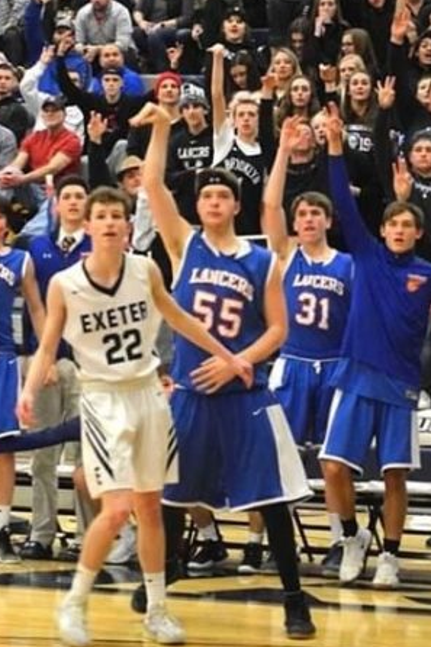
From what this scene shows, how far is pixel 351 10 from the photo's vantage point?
649 inches

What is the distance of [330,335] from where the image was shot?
11.7 m

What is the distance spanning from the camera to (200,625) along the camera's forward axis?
9700 millimetres

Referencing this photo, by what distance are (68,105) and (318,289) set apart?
5.80 m

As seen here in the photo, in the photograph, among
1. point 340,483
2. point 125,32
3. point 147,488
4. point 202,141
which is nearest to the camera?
point 147,488

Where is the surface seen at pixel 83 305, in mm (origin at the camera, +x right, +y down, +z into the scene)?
(-558, -77, 9030)

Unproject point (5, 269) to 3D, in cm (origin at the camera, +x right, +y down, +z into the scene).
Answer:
(-117, -30, 1189)

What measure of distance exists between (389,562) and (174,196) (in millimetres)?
3544

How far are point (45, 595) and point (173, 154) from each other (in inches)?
193

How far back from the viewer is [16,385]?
11.9m

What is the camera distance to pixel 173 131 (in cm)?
1507

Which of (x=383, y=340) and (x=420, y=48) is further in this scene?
(x=420, y=48)

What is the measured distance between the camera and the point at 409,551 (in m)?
12.6

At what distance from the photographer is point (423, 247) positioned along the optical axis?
12741 millimetres

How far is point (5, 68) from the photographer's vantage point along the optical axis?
16944 mm

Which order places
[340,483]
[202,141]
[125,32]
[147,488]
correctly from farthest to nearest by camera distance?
[125,32] → [202,141] → [340,483] → [147,488]

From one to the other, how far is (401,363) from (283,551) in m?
2.20

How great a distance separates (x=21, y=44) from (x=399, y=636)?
10306 mm

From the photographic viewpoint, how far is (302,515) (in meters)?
14.3

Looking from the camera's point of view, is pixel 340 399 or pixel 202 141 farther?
pixel 202 141

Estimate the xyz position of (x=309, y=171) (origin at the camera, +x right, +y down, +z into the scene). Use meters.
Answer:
(0.60, -0.97, 13.72)

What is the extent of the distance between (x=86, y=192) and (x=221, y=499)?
10.4 feet

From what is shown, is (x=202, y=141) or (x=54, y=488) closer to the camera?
(x=54, y=488)
